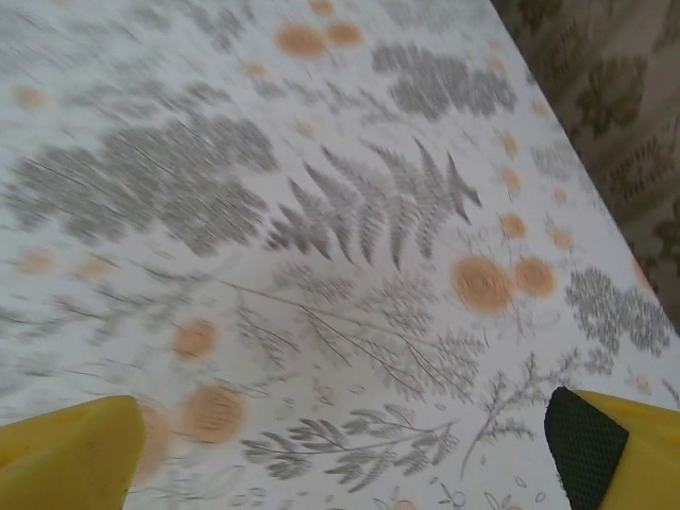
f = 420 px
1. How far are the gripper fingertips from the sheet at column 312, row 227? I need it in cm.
Approx. 17.5 centimetres
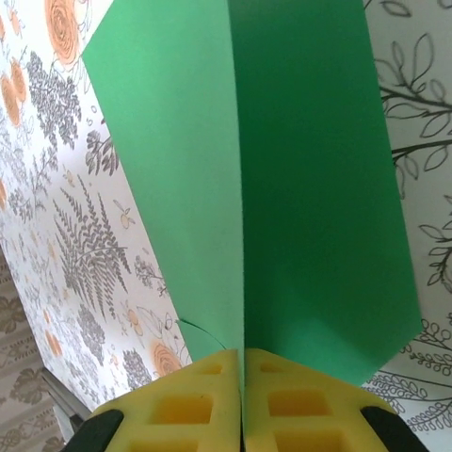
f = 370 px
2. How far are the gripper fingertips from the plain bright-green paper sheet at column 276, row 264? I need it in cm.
Approx. 2.9 centimetres
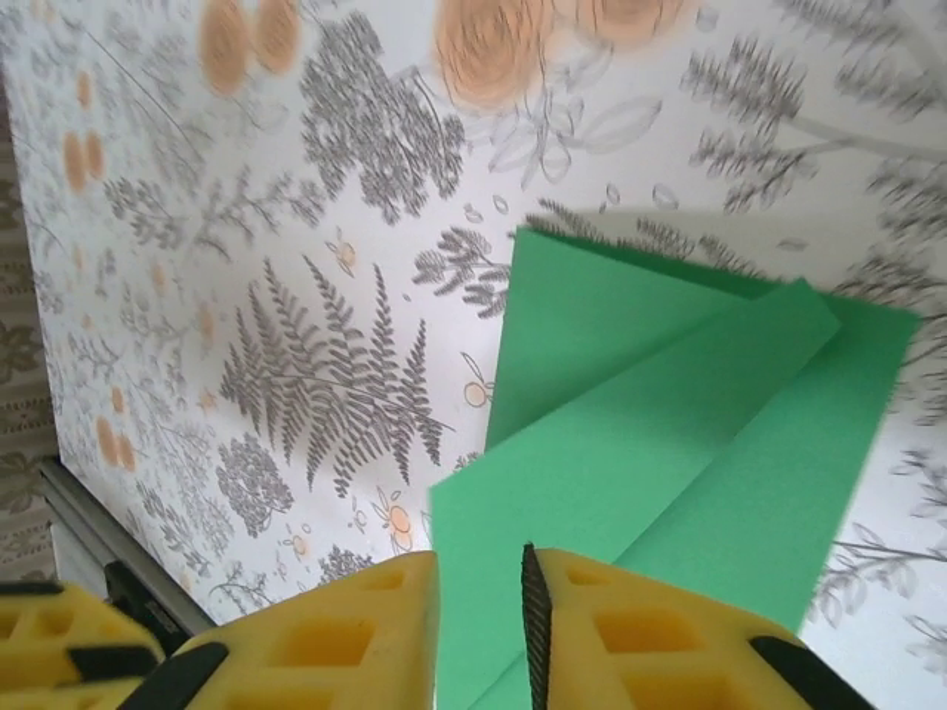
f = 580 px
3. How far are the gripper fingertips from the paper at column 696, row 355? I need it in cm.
Approx. 5.9 centimetres
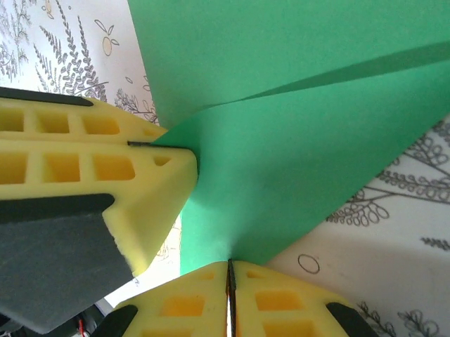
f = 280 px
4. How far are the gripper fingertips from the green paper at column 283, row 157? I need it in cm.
Approx. 4.8 centimetres
